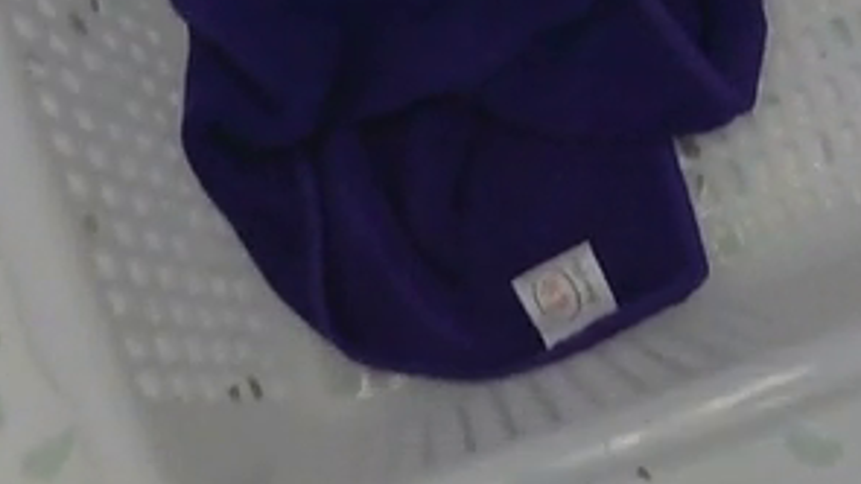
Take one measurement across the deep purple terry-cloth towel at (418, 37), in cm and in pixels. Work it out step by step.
Actual size ≈ 16.7 cm
Endpoints: (191, 37), (763, 37)
Size in the image = 763 − 191 = 572 px
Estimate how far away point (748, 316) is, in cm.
31.0
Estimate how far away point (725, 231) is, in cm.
35.2
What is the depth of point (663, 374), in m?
0.27
